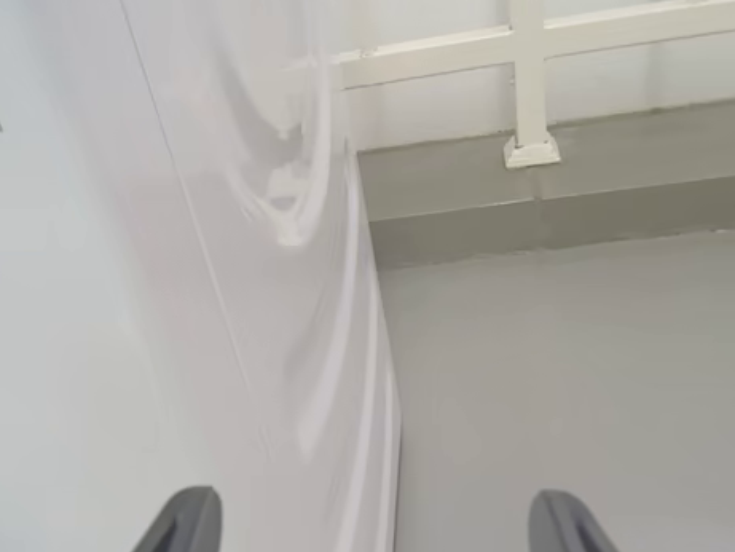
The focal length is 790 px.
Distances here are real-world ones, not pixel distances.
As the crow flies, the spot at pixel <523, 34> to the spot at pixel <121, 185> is 0.956 m.
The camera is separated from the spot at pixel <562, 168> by 1.142 m.
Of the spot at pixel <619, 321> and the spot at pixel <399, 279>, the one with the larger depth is the spot at pixel <399, 279>.
